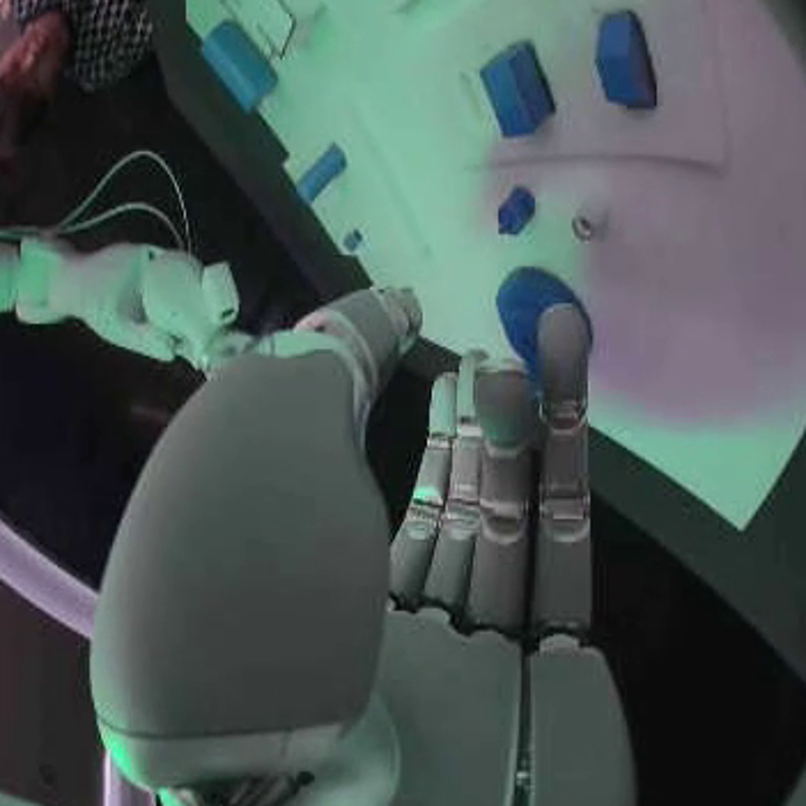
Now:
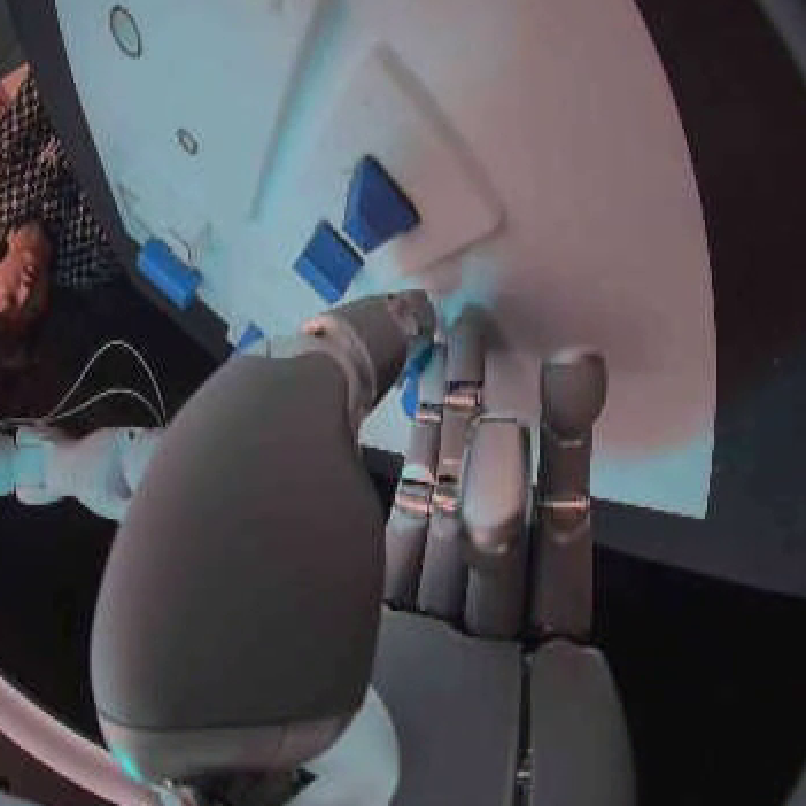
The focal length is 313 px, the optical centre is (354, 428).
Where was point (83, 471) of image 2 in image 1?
[92, 289]
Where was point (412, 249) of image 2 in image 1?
[626, 130]
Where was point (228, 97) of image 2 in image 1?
out of view
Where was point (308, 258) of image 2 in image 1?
[509, 71]
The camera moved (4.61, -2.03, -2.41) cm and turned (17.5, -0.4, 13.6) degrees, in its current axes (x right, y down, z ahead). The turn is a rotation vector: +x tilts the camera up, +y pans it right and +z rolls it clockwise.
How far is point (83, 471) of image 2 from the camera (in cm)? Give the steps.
Match in image 1: (92, 289)
Lens distortion: too large to triangulate
Depth by eye ≈ 37.8 cm
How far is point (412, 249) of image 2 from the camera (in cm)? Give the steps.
Match in image 1: (626, 130)
Lens distortion: too large to triangulate
Depth by eye ≈ 10.3 cm
